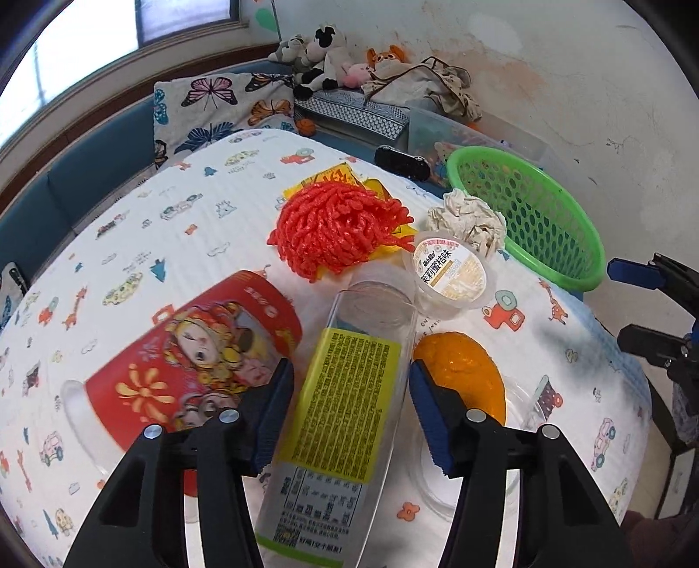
* **estimated depth of the spot at (429, 187):** 77.0 centimetres
* **d(the orange peel at (463, 372), the spot at (144, 228)):** 32.2 centimetres
* **shallower of the small jelly cup at (455, 271) and the orange peel at (463, 372):** the orange peel
* **lens-to-red printed cup at (192, 350) distance:** 9.3 centimetres
* **nearest pick (the yellow label at (345, 406), the spot at (144, 228)):** the yellow label at (345, 406)
* **the spot at (527, 192) depth value:** 36.9 centimetres
* **closest between the spot at (158, 353) and the spot at (427, 320):** the spot at (158, 353)
* **distance to the spot at (142, 298) minus distance to the spot at (381, 282):** 3.9 centimetres
